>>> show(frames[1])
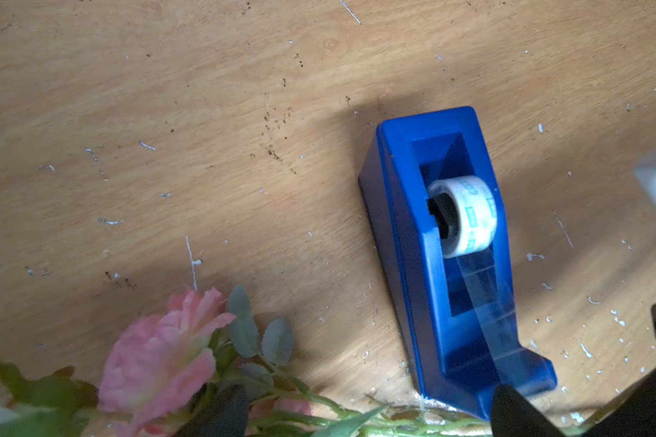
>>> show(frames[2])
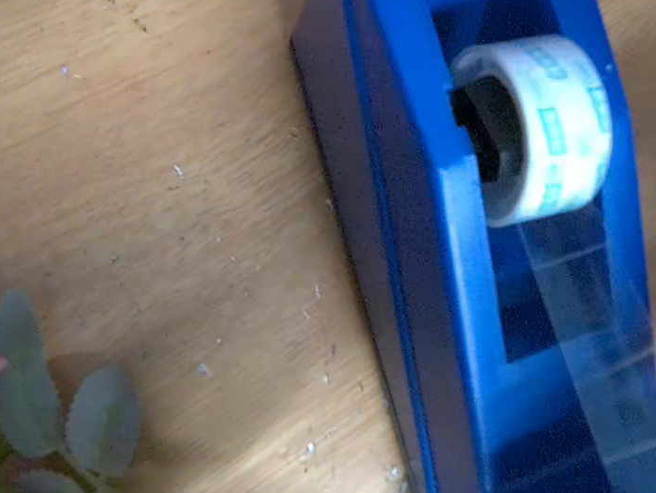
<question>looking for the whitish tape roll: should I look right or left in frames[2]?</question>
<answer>Right</answer>
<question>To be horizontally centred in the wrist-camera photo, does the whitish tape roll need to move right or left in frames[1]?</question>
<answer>Left</answer>
